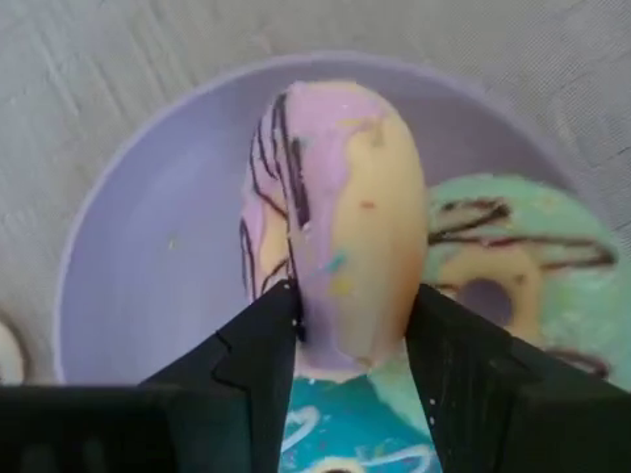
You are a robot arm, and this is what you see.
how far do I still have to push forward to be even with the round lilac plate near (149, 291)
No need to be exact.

Approx. 6 centimeters.

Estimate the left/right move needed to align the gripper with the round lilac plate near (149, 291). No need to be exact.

That's 8 centimeters left.

